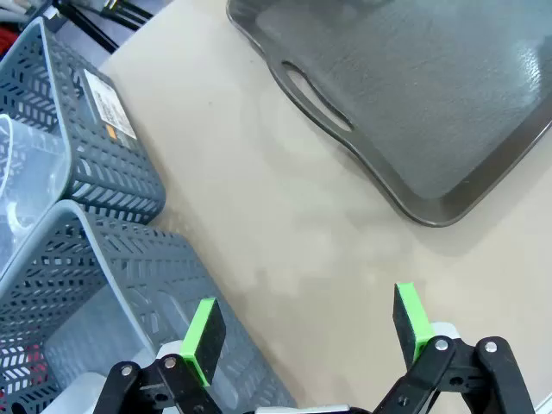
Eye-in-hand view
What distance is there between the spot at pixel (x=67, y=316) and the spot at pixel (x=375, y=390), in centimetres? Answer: 32.6 cm
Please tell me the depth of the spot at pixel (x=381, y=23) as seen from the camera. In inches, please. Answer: 9.7 in
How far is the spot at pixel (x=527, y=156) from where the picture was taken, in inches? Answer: 8.2 in
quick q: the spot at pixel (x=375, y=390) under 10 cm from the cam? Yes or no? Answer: no
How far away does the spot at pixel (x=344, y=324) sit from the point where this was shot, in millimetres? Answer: 235 mm
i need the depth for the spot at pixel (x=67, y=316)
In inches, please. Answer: 11.2 in
